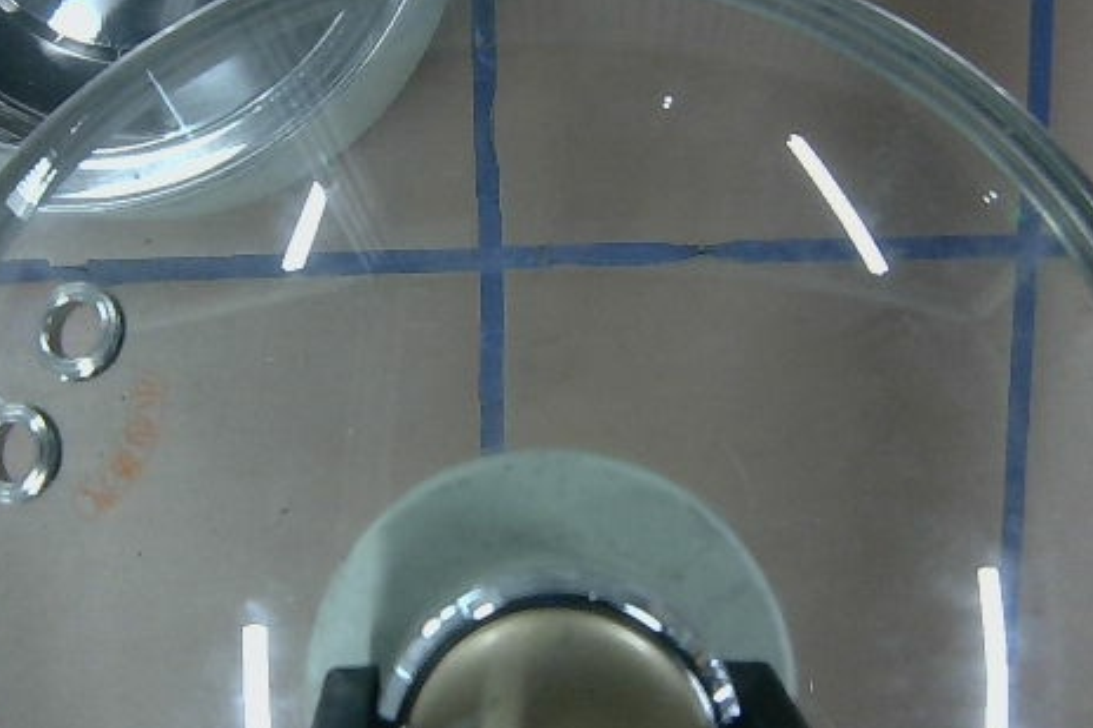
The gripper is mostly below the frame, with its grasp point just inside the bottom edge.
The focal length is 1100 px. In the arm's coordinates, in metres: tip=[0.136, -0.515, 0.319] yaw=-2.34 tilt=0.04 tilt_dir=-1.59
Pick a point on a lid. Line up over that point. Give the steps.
Lid: at (684, 234)
Where the gripper would land: (547, 724)
Error right in the image ≈ 0.092 m
Error up in the image ≈ 0.071 m
Image right, in the arm's axes = (cos(yaw), sin(yaw)) = (cos(-2.34), sin(-2.34)) = (-0.696, -0.718)
Image up, in the arm's axes = (-sin(yaw), cos(yaw)) = (0.718, -0.696)
Move = error right · image right + error up · image up = 0.092 · (-0.696, -0.718) + 0.071 · (0.718, -0.696) = (-0.013, -0.115) m
Target = tip + move = (0.136, -0.515) + (-0.013, -0.115) = (0.123, -0.630) m
Distance to move = √((-0.013)² + (-0.115)²) = 0.116 m
Lined up before moving (within 0.02 m)? 0.116 ≥ 0.02, so no
